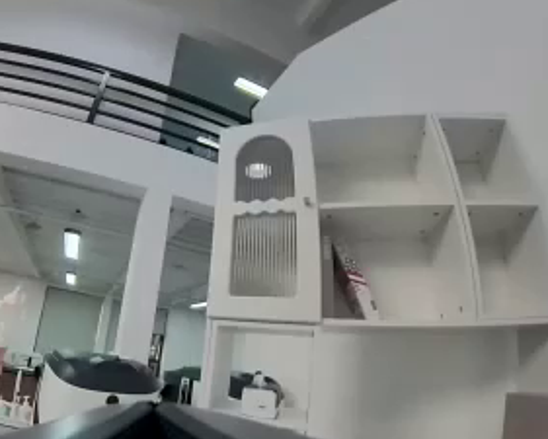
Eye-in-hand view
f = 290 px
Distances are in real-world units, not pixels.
- distance from the spot at x=88, y=278 to the spot at x=268, y=18: 508 cm
- depth gap the spot at x=88, y=278 vs the spot at x=55, y=32: 179 cm
- the spot at x=170, y=43 camera depth: 332 cm
- distance camera to the spot at x=67, y=114: 218 cm
- distance the spot at x=320, y=49 to the spot at x=55, y=32: 275 cm
